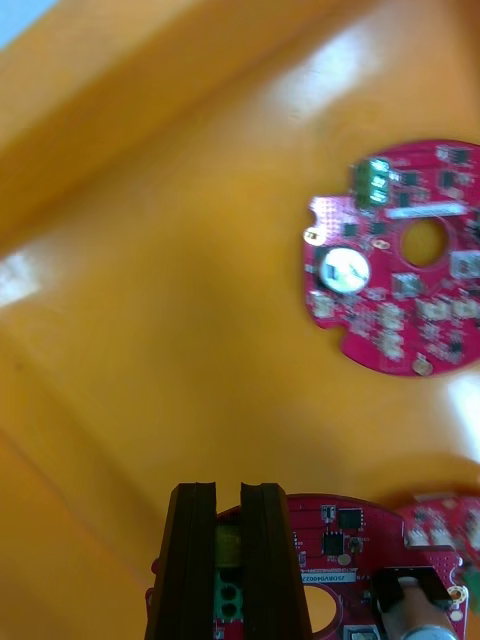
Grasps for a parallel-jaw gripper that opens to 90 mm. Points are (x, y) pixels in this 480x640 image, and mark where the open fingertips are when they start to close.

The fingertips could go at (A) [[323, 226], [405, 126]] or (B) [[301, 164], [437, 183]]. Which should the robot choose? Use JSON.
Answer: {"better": "B", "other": "blocked"}

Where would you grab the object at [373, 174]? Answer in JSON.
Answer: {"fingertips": [[327, 182], [408, 184]]}

